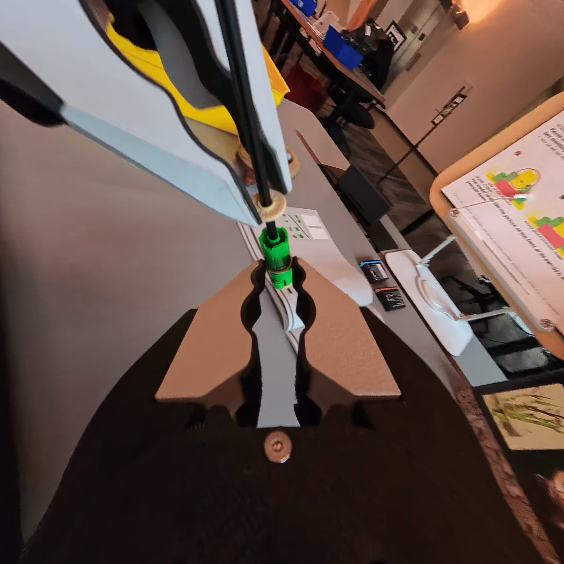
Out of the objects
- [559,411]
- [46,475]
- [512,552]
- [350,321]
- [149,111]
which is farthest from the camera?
[559,411]

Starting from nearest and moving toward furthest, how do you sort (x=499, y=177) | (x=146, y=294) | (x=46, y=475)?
1. (x=46, y=475)
2. (x=146, y=294)
3. (x=499, y=177)

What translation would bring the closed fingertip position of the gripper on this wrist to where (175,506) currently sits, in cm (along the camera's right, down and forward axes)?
(-1.7, 5.3, -11.1)

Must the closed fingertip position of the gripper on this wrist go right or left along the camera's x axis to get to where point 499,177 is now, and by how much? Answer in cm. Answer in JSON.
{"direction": "right", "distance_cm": 33.1}

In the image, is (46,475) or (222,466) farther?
(46,475)

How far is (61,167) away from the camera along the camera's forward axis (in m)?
0.221

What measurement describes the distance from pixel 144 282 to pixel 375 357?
0.202 metres

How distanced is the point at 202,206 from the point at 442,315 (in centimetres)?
49.0

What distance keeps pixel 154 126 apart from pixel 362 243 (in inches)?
17.60

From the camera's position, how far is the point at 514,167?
350 millimetres

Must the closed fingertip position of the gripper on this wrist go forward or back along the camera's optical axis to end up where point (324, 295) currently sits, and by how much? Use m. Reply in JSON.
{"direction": "back", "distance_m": 0.050}

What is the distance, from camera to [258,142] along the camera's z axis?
0.275 ft

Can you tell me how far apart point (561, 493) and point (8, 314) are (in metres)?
0.549

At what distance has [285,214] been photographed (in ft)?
1.228

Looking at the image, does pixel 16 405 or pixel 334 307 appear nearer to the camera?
pixel 334 307

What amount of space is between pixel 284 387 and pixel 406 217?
11.306 feet

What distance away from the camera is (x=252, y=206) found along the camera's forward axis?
0.094 m

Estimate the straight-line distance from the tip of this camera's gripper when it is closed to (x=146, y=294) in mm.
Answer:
128

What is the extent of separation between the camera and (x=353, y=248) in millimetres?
438

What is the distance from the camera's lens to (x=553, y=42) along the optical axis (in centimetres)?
442.4

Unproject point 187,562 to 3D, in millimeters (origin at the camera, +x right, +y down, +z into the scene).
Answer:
(-15, 44, 37)

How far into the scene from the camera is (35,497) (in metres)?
0.122

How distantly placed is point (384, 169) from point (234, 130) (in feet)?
13.192

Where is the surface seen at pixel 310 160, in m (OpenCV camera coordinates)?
(0.066, -0.279, 0.541)

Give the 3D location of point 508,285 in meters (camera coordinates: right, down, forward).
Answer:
(0.318, 0.006, 0.333)

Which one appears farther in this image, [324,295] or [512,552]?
[324,295]

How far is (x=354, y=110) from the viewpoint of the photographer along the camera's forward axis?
2505 millimetres
